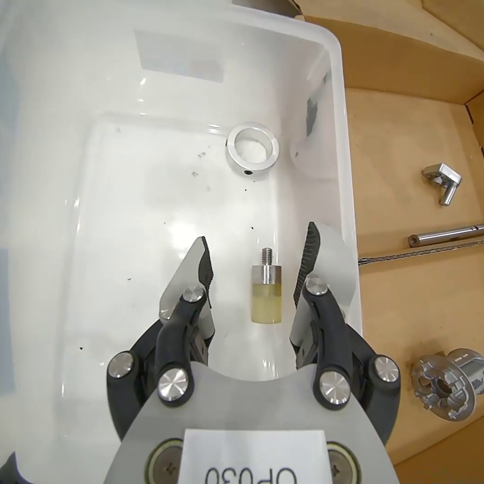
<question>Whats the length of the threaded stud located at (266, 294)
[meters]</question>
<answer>0.060</answer>
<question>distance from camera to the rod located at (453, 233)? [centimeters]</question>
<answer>24.6</answer>
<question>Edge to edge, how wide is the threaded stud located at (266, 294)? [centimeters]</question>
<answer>2.4</answer>
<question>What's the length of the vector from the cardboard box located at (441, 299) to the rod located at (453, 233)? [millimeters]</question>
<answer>77</answer>
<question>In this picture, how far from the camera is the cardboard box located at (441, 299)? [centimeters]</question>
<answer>24.2</answer>
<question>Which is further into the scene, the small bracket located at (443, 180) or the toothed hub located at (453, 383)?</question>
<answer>small bracket</answer>
